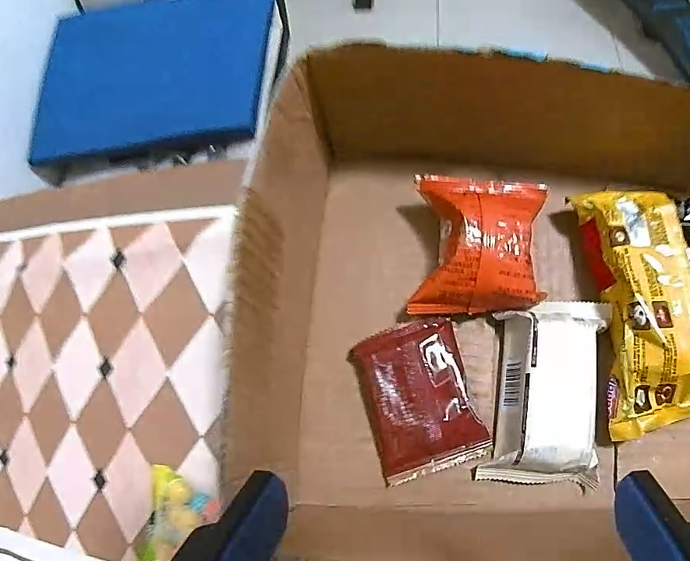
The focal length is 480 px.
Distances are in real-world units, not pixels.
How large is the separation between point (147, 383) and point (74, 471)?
0.324 ft

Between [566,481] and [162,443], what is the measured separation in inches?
10.61

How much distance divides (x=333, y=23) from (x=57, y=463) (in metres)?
1.48

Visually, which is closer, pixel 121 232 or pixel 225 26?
pixel 121 232

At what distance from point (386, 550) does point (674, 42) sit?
5.115ft

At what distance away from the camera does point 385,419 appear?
265 mm

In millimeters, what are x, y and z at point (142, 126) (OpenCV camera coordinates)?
(-335, -252, 700)

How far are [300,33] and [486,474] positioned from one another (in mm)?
1499

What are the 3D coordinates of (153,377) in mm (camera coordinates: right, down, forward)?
(-140, 64, 319)

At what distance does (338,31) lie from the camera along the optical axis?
1395mm

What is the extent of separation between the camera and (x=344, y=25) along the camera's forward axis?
140.4cm

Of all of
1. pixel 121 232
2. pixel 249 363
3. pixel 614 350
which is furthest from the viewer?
pixel 121 232

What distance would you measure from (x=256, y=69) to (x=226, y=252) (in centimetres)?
49.0

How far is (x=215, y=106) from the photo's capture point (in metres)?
0.70

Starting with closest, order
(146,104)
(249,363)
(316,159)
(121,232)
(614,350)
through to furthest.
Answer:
(249,363) → (614,350) → (316,159) → (121,232) → (146,104)

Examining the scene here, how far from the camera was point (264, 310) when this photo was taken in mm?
236

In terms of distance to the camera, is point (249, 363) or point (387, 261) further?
point (387, 261)

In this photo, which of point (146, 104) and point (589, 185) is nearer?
point (589, 185)

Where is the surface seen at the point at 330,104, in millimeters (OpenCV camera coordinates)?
(-12, -110, 288)

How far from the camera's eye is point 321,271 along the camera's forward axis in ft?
1.03

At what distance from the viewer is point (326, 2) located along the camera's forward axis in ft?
4.80

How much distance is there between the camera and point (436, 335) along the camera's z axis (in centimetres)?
27.9

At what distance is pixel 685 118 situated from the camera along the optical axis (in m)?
0.23
